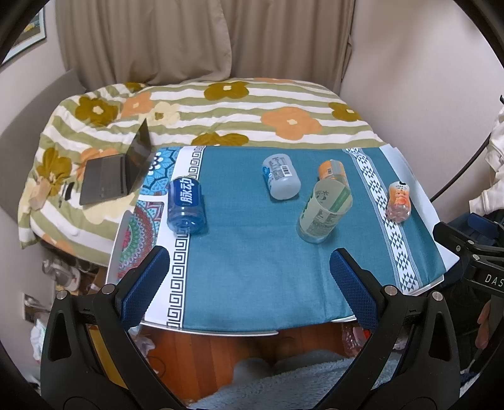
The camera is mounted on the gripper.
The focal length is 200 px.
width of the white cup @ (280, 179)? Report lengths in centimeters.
About 6.0 cm across.
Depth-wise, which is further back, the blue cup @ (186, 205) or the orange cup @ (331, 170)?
I'd go with the orange cup.
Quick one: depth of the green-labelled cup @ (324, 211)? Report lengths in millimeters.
I'd say 259 mm.
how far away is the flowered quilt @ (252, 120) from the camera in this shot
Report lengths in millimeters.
Somewhere near 868 mm.
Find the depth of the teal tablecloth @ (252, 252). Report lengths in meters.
That's 0.319 m.
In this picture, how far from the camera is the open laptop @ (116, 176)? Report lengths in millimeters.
I'd say 651 mm.
